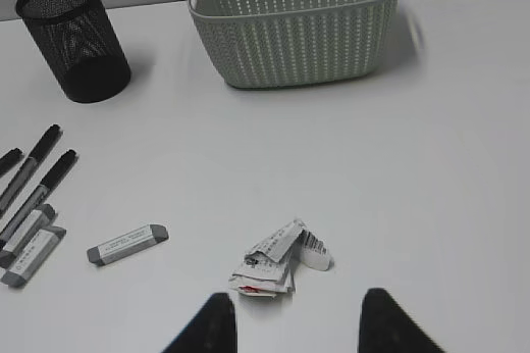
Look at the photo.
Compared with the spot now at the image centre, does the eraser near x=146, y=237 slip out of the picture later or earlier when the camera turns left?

Later

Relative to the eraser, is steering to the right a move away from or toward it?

Away from

